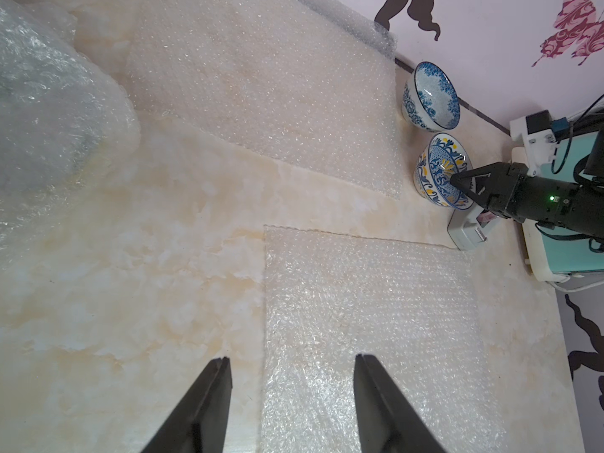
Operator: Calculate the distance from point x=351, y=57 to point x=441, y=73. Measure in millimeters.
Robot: About 167 millimeters.
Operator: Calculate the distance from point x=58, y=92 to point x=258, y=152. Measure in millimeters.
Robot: About 191 millimeters.
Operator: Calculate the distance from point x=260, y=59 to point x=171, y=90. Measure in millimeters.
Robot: About 129 millimeters.
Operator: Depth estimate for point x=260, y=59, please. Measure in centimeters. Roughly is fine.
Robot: About 36 centimeters.
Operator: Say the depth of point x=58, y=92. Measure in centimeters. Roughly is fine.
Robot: About 18 centimeters.
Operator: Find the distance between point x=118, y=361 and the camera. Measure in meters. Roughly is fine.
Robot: About 0.23 meters.
